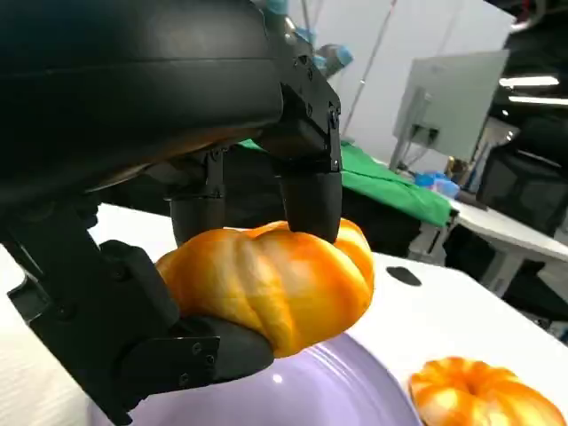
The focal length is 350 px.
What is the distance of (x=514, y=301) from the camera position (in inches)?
60.19

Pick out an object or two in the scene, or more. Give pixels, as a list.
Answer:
- bread (271, 284)

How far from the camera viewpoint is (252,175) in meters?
0.718

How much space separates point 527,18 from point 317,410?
448.8 cm

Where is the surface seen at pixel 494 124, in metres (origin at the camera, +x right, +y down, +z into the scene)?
(2.570, -1.125, 4.323)

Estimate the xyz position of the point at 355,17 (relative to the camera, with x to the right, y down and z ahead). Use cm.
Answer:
(36.9, -109.7, 192.1)

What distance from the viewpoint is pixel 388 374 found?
0.267 metres

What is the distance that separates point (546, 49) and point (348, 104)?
2914mm

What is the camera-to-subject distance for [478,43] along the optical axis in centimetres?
199.1

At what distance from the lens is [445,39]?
1977 mm

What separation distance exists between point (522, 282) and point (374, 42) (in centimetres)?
148.4

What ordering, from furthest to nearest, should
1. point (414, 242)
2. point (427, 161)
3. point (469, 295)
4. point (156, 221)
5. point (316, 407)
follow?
point (427, 161), point (414, 242), point (469, 295), point (156, 221), point (316, 407)

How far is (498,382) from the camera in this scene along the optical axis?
0.281 metres

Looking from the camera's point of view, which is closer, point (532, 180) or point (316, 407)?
point (316, 407)

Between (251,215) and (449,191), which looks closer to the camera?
(251,215)

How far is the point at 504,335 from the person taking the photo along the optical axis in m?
0.486

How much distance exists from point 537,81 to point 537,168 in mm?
3063

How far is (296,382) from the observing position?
0.260 meters
